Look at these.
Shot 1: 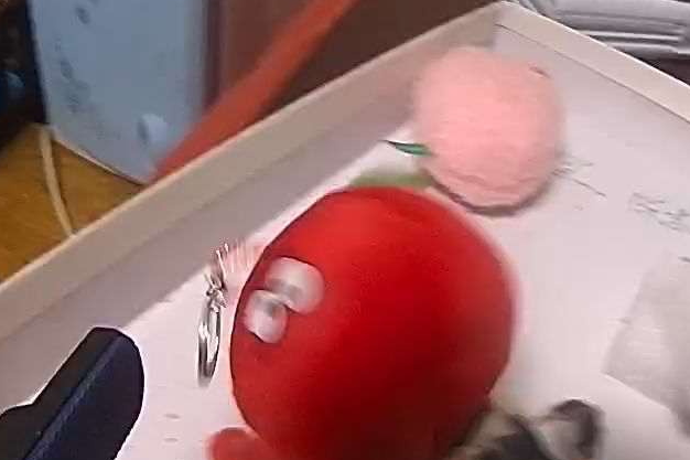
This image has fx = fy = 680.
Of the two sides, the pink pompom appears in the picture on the right.
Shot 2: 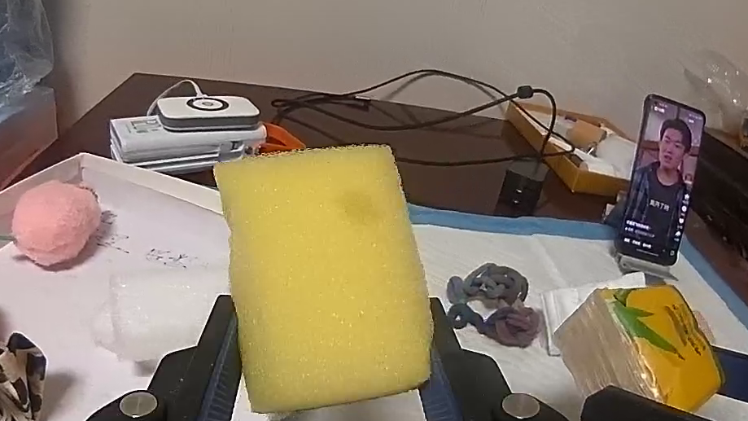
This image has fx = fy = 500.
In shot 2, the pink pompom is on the left.
